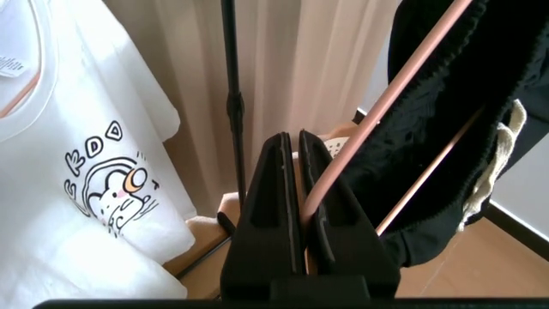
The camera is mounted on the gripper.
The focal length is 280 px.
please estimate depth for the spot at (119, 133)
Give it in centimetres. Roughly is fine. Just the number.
46
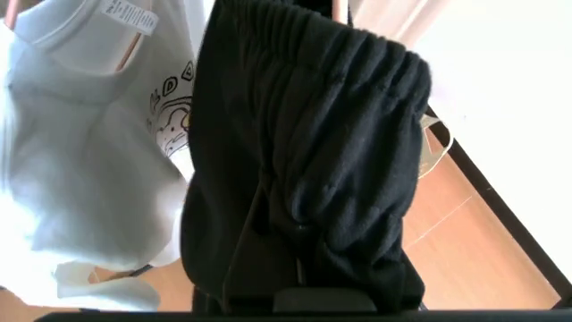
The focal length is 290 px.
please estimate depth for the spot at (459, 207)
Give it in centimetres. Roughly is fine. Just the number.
143
